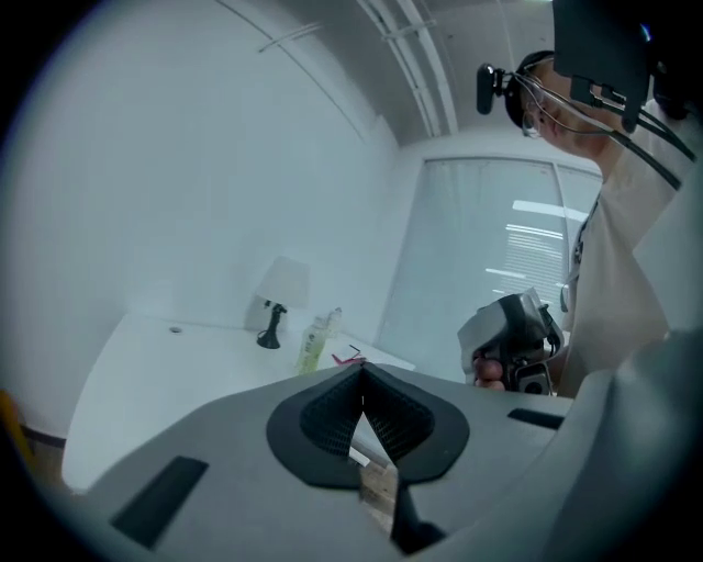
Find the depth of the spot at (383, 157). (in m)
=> 1.233 m
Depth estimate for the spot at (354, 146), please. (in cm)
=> 96.9 cm
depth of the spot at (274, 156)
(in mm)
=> 616 mm
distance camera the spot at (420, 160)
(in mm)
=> 1242 mm
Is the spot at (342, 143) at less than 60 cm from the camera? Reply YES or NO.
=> NO
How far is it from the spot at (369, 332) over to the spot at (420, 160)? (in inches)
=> 59.2 in
